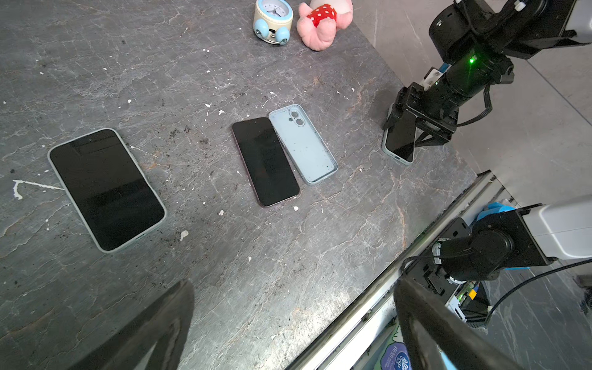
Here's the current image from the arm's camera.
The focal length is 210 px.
Relative to the phone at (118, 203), is the pale blue case at (303, 143) closer to or farther from the camera?
(a) closer
(b) farther
(b)
To bring the pale blue case at (303, 143) over to the phone, does the robot need to move it down or up in the image?
(a) up
(b) down
(b)
Seen in this image, does the gripper lie right or left of the pale blue case at (303, 143)?
(a) right
(b) left
(b)
In this wrist-camera shot, is the pale blue case at (303, 143) to the right or the left of the phone?
(a) left
(b) right
(b)
